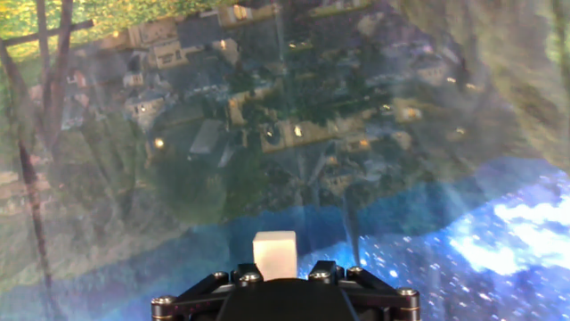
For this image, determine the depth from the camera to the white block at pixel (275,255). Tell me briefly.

Roughly 292 mm.

